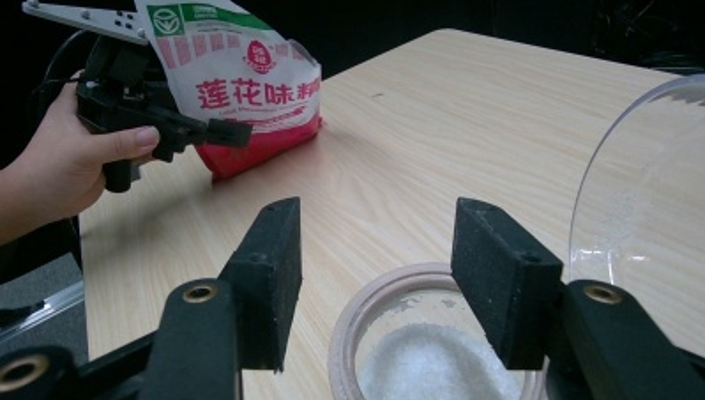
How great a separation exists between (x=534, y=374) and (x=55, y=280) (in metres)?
1.62

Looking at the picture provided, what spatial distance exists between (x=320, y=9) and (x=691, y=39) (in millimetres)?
1381

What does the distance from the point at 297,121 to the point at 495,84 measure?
0.803 ft

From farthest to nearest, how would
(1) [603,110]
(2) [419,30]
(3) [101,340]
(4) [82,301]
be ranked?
(2) [419,30]
(4) [82,301]
(1) [603,110]
(3) [101,340]

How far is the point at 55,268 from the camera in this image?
1.35m

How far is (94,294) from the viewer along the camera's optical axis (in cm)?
32.4

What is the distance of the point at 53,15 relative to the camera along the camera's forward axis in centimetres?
24.8

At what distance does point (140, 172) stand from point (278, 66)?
24.6cm

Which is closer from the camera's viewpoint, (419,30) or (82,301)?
(82,301)

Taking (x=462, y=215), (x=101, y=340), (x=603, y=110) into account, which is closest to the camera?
(x=462, y=215)

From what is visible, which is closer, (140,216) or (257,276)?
(257,276)

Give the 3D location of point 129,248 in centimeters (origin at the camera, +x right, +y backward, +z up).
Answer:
(-21.2, -36.0, -4.6)

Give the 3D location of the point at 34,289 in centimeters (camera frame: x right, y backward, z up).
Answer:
(-109.2, -128.7, -30.7)

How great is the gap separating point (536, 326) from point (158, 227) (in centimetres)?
38.0

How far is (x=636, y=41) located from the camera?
1584 mm

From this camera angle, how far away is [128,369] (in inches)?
2.51

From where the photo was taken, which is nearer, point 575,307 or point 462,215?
point 575,307

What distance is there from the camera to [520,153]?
35.9 centimetres

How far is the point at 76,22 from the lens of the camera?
10.03 inches

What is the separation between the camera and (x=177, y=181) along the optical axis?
438 mm

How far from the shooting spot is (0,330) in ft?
3.83

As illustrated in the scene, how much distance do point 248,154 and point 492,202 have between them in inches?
9.69

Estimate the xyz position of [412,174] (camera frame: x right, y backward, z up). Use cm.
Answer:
(5.7, -36.5, 2.4)
